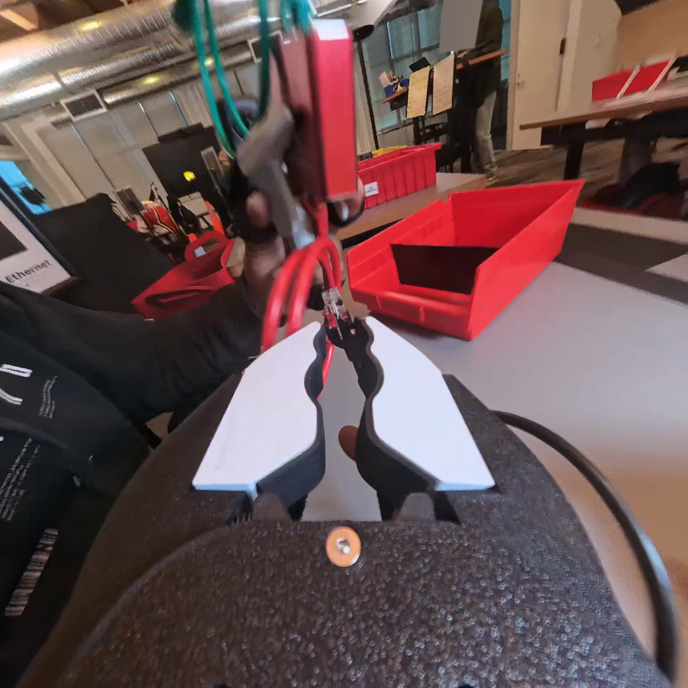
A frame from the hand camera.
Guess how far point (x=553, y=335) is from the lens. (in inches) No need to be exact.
About 13 inches
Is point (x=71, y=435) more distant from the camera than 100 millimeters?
Yes
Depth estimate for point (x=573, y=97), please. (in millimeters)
About 3795 millimeters
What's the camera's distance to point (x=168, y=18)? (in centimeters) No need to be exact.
About 382 centimeters
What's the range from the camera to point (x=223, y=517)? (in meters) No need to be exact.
About 0.06 meters
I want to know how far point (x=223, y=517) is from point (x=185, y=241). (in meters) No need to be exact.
About 4.97 meters
